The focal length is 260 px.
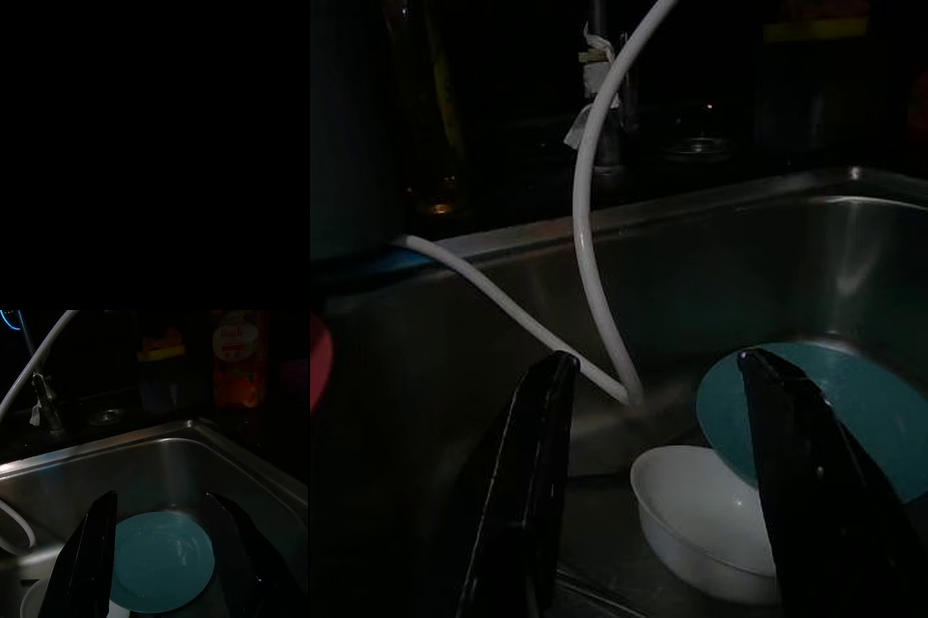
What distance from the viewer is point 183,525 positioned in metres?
0.513

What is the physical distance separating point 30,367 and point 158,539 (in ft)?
1.181

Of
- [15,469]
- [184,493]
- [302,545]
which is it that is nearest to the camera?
[302,545]

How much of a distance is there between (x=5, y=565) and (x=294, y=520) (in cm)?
48.5

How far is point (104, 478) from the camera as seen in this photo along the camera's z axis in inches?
19.32

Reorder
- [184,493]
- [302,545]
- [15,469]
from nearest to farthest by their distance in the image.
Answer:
[302,545] < [15,469] < [184,493]

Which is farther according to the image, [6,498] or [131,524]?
[131,524]

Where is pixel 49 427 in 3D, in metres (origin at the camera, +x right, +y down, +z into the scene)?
(-0.203, -0.071, 0.498)

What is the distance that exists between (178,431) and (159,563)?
0.801ft

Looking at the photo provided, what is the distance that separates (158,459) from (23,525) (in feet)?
0.870

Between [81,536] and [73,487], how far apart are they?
1.383ft

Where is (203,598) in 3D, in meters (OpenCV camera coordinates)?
(0.073, 0.201, 0.397)

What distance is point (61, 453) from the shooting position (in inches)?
18.46

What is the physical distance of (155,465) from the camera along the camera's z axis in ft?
1.673

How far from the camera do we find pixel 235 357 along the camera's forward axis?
435 millimetres

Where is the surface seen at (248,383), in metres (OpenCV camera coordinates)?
(0.158, -0.134, 0.443)

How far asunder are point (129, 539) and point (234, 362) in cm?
36.7

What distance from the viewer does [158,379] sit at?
0.488 m

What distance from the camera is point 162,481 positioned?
52.6 centimetres

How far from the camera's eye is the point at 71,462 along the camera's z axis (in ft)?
1.523

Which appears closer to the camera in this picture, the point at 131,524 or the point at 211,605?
the point at 211,605

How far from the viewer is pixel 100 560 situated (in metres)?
0.070
